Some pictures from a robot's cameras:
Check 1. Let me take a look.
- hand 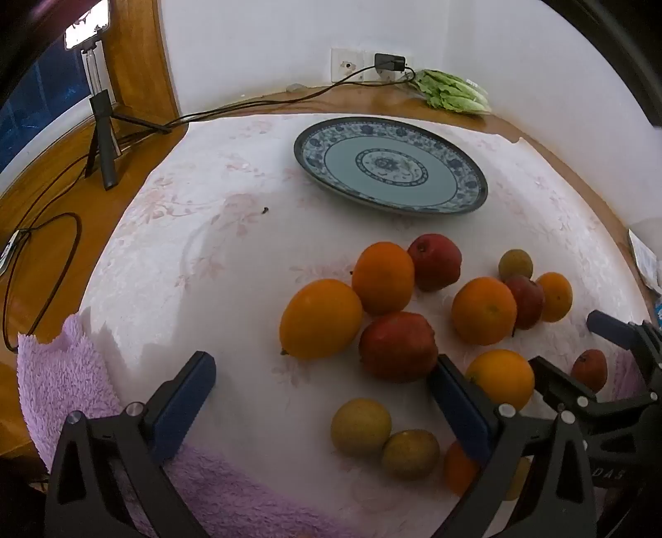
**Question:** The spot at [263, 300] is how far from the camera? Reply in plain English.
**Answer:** That's 0.133 meters.

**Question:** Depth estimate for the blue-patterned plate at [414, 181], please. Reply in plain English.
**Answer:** I'd say 0.194 meters.

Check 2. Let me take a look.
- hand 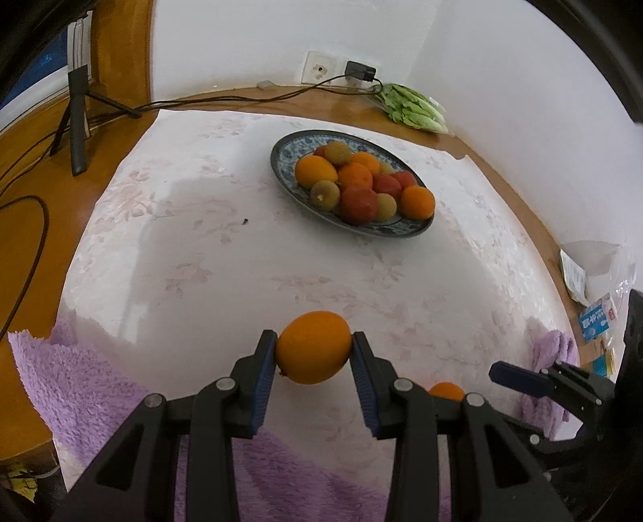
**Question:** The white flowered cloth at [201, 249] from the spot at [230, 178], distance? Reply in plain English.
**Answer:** Estimated: 0.086 meters.

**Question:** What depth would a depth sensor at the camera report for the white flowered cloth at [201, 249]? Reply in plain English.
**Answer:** 0.161 meters from the camera.

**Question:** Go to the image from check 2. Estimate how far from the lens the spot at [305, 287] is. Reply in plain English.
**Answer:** It's roughly 0.166 meters from the lens.

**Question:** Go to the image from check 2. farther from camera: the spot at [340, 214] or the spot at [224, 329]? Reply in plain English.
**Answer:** The spot at [340, 214] is the more distant one.

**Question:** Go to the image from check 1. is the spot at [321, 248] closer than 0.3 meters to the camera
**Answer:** Yes

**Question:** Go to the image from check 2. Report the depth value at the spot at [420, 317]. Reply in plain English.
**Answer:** The spot at [420, 317] sits about 0.177 meters away.

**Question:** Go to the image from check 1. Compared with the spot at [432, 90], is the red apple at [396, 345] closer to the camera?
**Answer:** Yes

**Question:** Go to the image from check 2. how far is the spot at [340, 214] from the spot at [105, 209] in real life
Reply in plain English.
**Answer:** Close to 0.209 meters.

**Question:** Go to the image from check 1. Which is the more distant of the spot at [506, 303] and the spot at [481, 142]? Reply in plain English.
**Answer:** The spot at [481, 142], I'd say.

